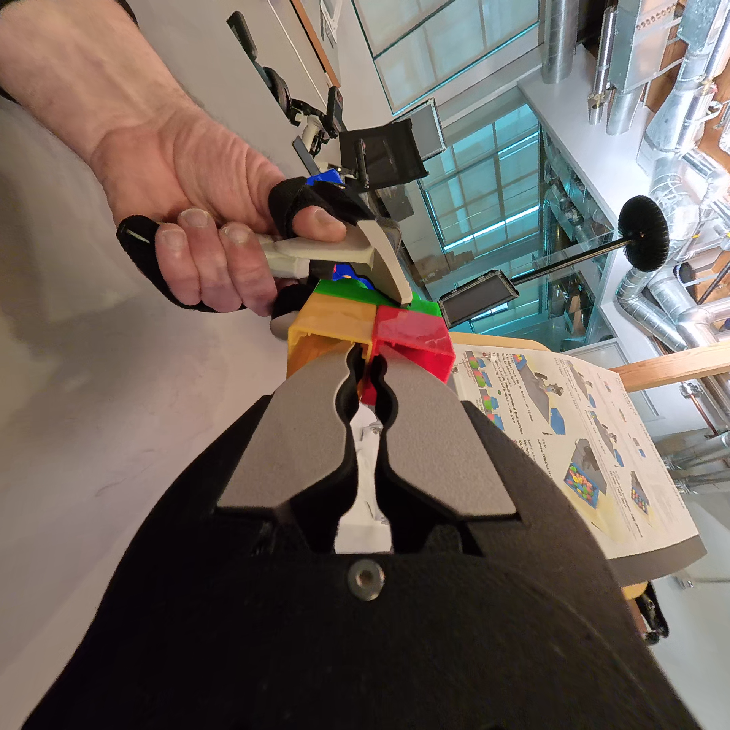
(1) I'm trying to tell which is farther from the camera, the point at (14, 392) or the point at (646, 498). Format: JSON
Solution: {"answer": "point at (646, 498)"}
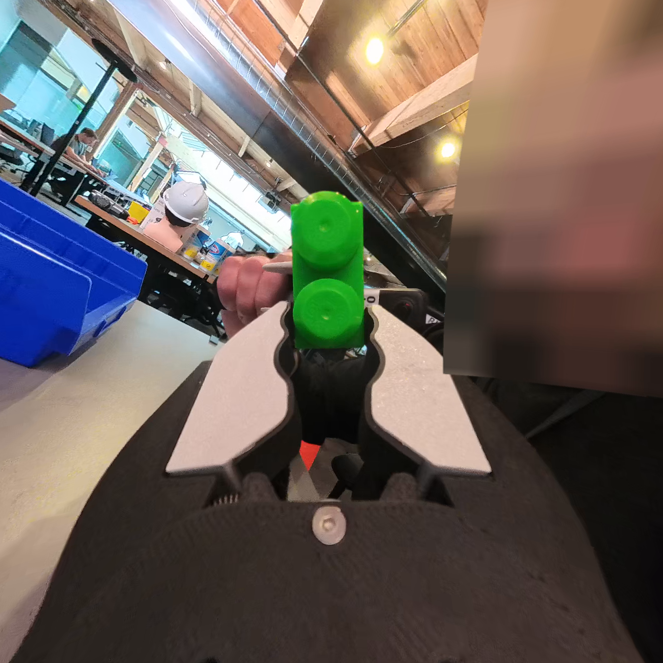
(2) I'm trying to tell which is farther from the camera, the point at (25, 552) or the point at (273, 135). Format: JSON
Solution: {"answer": "point at (273, 135)"}
